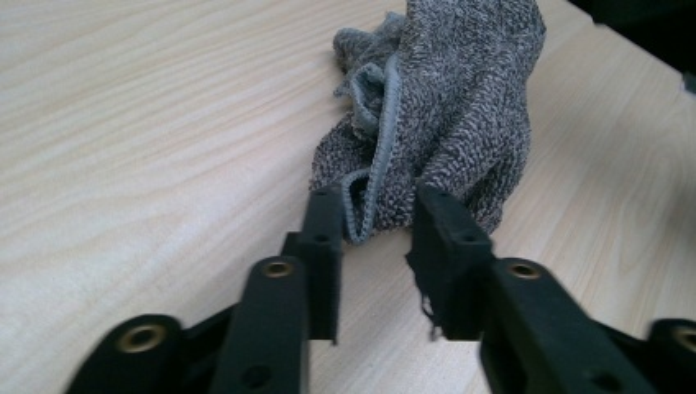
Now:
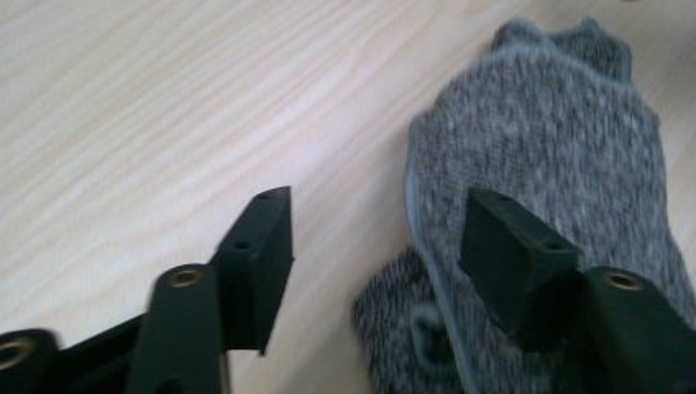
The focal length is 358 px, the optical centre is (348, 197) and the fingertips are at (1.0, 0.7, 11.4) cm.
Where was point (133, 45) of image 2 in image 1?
[133, 35]
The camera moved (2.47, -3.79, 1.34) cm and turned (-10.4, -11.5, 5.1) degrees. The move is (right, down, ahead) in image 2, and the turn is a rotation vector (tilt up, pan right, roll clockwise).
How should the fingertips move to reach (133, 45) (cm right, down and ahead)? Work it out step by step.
Same point in image 1: (133, 35)
Lens distortion: small
With the camera's turn undone = (133, 35) rotated by (10.4, 11.5, -5.1) degrees = (191, -12)
Disparity in x = 191 − 133 = 58 px
Pixels from centre = 191 − 348 = -157 px
Depth = (focal length × move right − pixels from centre × move ahead) ÷ disparity = (358 × 2.47 − (-157) × 1.34) ÷ 58 = (884.26 − (-210.38)) ÷ 58 = 1094.64 ÷ 58 = 18.9 cm
Right of the camera ≈ -11.5 cm
Down from the camera ≈ -8.1 cm
Offset = (right, down, depth) − fingertips = (-11.5, -8.1, 18.9) − (1.0, 0.7, 11.4) = (-12.5, -8.8, 7.5) cm
Between the fingers? no
